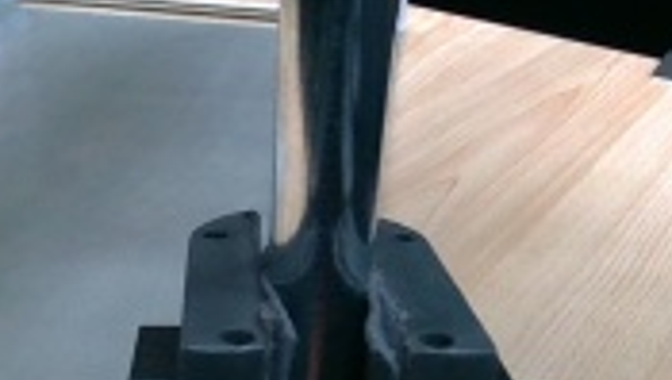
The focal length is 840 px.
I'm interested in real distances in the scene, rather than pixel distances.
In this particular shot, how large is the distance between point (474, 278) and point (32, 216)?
16.8cm

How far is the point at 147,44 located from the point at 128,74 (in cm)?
5.1

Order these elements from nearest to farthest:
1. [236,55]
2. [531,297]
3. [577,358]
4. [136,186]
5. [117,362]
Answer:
[117,362], [577,358], [531,297], [136,186], [236,55]

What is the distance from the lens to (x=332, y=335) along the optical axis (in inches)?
3.46

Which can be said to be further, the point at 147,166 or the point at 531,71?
the point at 531,71

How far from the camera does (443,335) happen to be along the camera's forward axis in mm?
81

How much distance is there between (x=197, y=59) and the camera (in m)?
0.484

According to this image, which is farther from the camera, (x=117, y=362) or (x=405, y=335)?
(x=117, y=362)

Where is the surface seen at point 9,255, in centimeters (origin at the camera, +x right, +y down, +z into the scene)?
(-11.8, 2.4, 29.0)

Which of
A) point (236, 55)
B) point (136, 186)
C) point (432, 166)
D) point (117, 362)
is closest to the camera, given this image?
point (117, 362)

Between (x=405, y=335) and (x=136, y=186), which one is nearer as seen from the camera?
(x=405, y=335)

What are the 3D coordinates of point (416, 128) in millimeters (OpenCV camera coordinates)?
(38, -30, 421)

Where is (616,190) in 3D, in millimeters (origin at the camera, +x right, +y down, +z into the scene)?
(119, 1, 378)

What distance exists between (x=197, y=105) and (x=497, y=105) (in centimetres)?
15.7

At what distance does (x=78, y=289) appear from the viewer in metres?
0.275

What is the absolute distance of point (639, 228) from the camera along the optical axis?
1.142 feet

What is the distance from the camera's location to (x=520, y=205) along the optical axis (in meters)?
0.357

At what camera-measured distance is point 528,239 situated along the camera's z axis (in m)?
0.334

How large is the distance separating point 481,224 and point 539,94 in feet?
0.518

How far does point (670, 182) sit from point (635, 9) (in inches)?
28.98

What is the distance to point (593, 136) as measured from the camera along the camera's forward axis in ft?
1.401

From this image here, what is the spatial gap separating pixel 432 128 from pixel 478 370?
0.348 meters

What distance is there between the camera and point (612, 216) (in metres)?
0.355
